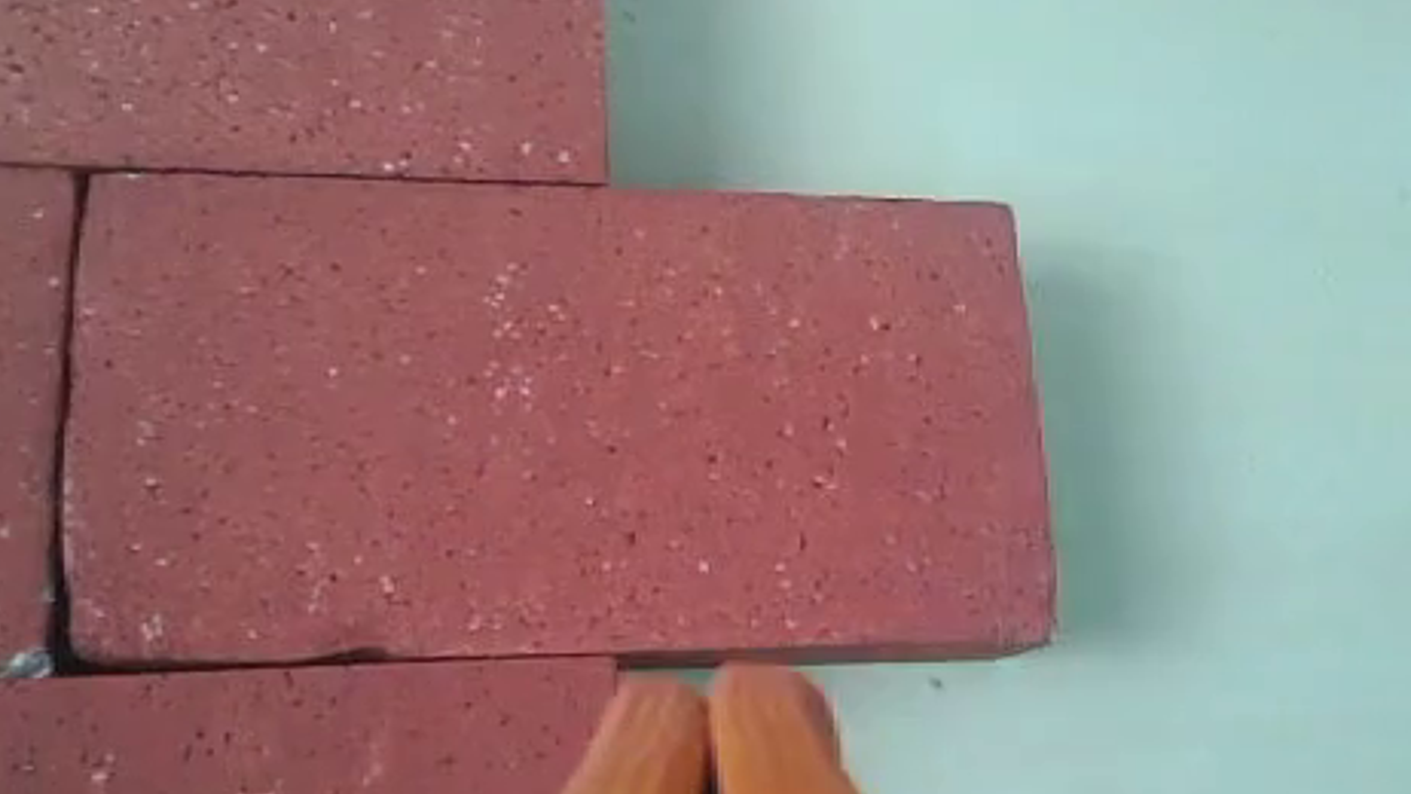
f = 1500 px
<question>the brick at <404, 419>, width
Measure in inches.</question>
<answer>Around 4.5 in across.</answer>
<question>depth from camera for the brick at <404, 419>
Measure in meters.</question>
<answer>Depth: 0.358 m.</answer>
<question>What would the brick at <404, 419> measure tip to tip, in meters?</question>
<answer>close to 0.233 m</answer>
